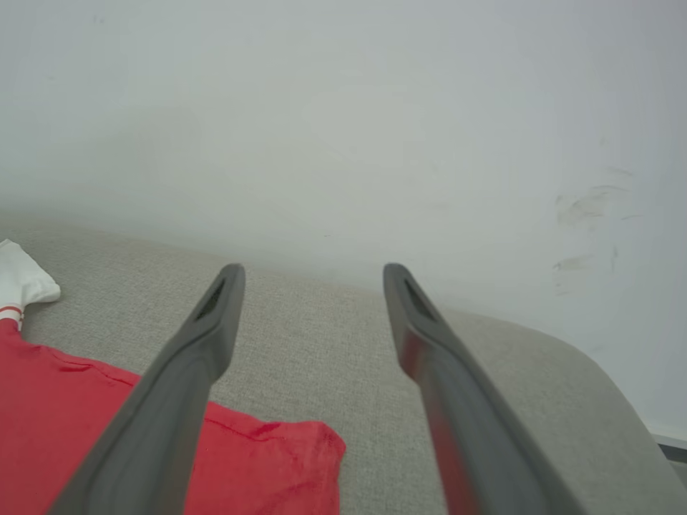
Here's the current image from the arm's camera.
Looking through the camera, the spot at pixel 564,434 is about 304 millimetres away.
Looking through the camera, the spot at pixel 495,98 is about 464 millimetres away.
Looking through the camera, the spot at pixel 16,144 is about 586 millimetres away.
Looking through the camera, the spot at pixel 1,476 is about 176 millimetres away.
